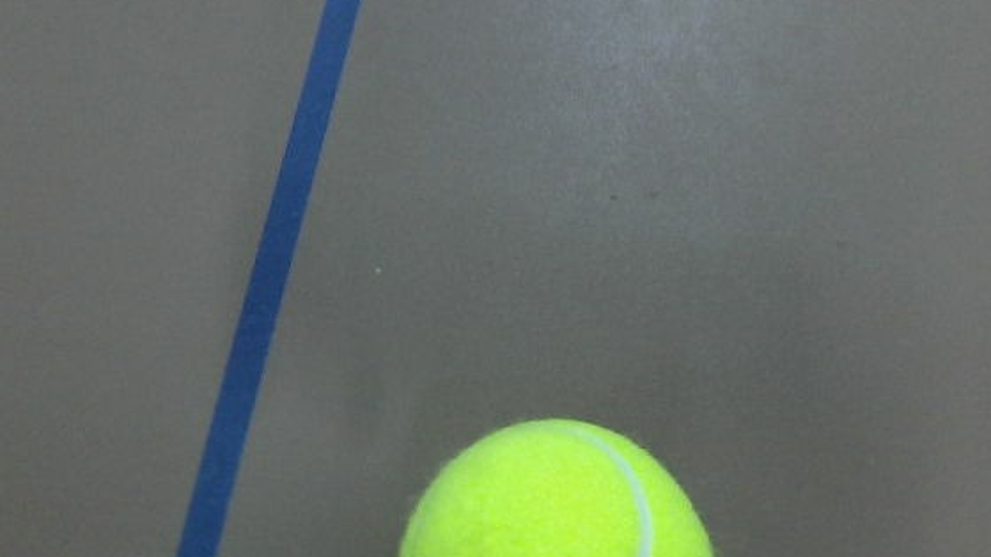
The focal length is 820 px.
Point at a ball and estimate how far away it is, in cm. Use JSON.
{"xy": [554, 508], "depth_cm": 16.2}
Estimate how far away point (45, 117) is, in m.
0.24
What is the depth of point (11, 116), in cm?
23.7
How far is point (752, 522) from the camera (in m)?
0.22
